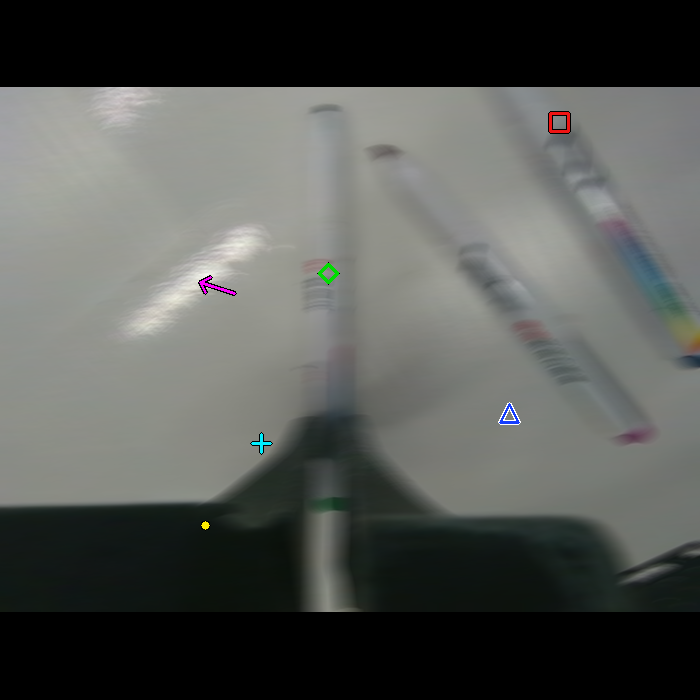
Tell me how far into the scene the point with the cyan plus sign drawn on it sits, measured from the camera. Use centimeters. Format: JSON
{"value_cm": 15.1}
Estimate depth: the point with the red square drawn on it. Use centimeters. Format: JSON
{"value_cm": 10.9}
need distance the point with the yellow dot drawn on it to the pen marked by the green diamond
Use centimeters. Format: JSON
{"value_cm": 10.1}
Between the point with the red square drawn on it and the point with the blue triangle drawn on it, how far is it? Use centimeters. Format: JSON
{"value_cm": 9.1}
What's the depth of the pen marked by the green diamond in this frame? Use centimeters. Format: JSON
{"value_cm": 12.7}
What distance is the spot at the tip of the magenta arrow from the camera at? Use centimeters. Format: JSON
{"value_cm": 12.8}
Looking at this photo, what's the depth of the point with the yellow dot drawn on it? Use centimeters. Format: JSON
{"value_cm": 3.3}
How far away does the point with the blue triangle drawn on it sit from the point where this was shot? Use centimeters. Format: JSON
{"value_cm": 15.0}
